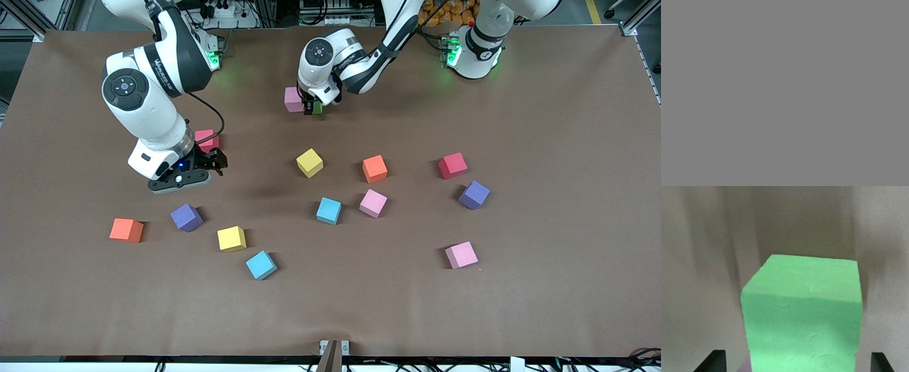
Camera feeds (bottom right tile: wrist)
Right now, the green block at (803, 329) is 2.1 inches from the gripper tips.
